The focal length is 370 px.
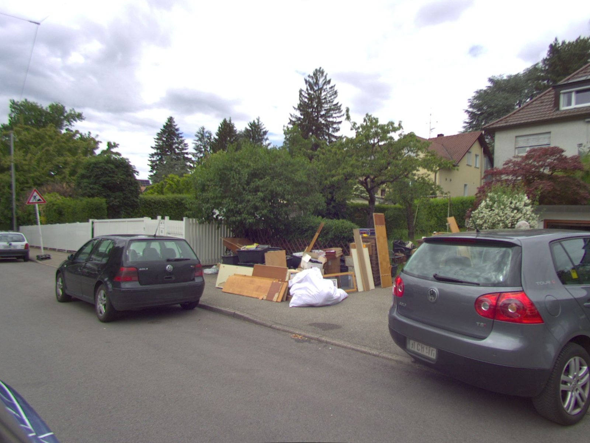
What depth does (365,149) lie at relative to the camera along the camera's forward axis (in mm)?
14537

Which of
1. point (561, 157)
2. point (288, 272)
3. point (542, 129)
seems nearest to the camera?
point (288, 272)

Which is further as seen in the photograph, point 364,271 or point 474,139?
point 474,139

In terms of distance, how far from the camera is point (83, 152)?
126 feet

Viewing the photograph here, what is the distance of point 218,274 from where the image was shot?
898cm

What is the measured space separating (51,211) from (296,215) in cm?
2121

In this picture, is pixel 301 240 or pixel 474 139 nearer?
pixel 301 240

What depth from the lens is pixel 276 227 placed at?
35.0 feet

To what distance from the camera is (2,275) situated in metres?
12.2

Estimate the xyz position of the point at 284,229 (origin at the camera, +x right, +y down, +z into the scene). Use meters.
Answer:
(-0.30, 0.24, 11.18)

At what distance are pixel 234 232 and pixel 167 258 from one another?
656cm

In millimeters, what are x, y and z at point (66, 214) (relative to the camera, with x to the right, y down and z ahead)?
(-14276, -443, 23503)

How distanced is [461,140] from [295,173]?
3320cm

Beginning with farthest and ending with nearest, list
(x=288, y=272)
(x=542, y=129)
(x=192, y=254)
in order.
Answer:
(x=542, y=129) > (x=288, y=272) > (x=192, y=254)

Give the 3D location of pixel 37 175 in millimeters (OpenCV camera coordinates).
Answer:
(-22190, -3866, 32514)

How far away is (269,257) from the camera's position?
8431mm

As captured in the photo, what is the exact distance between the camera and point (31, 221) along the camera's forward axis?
29917 mm

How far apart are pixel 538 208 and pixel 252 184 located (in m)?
8.17

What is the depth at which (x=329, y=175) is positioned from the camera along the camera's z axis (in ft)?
42.7

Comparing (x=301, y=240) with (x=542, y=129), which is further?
(x=542, y=129)

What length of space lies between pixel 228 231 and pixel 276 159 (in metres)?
3.64

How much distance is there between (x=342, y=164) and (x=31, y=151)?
37066 mm

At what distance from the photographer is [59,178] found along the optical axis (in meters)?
34.6
